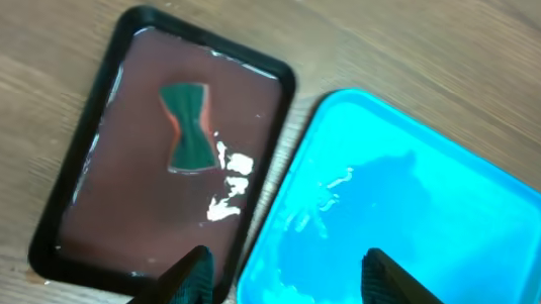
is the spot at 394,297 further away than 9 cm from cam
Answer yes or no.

no

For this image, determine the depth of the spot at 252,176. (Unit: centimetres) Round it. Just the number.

38

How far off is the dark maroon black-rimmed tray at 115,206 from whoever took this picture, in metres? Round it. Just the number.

0.35

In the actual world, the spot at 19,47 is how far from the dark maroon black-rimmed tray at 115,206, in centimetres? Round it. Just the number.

18

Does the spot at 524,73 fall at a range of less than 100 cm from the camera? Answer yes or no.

yes

